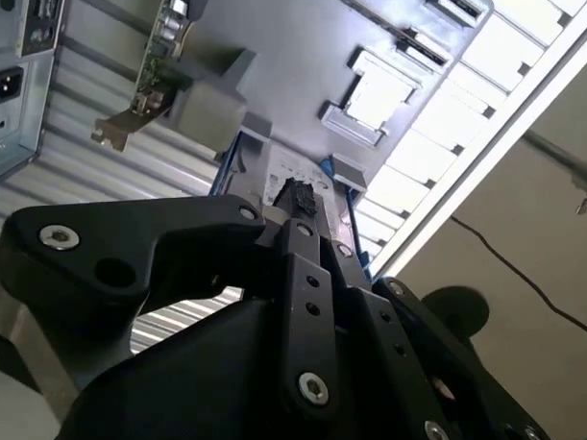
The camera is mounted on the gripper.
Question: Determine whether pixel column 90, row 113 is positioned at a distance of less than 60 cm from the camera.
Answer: yes

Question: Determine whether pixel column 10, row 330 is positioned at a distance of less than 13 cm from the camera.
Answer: yes

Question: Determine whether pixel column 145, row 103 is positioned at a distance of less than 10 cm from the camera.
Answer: no

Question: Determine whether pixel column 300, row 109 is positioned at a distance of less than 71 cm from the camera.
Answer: yes

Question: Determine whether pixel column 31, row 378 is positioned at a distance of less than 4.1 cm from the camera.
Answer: no

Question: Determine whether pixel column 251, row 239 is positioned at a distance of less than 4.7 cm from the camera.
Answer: no

